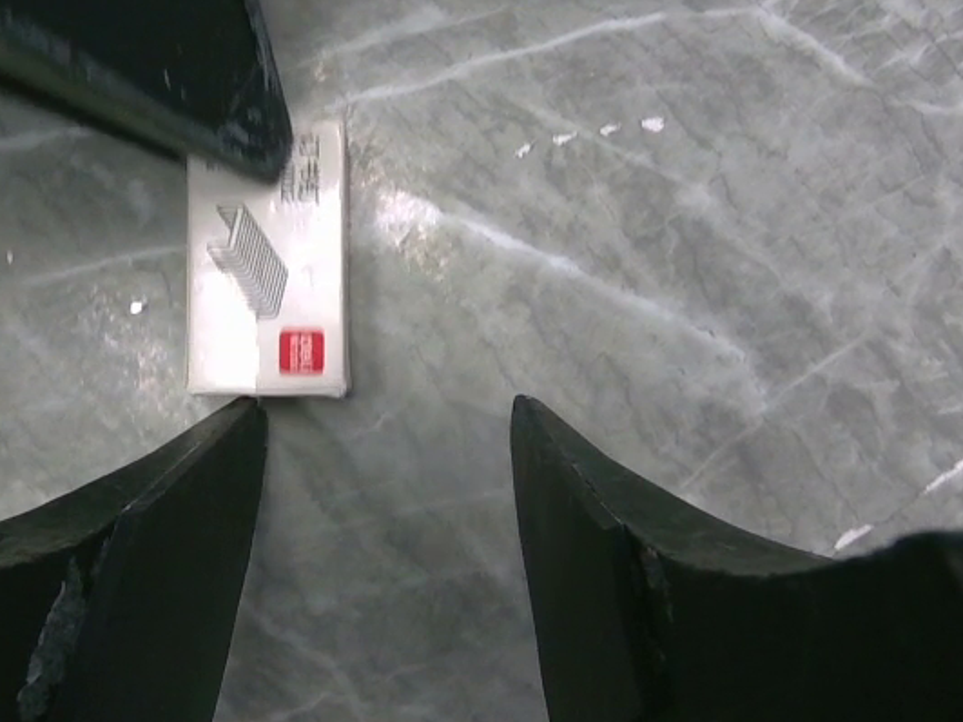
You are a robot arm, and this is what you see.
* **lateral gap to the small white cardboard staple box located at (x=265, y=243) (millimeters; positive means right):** -24
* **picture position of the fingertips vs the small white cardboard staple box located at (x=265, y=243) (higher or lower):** lower
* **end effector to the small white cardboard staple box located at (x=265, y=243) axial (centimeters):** 2
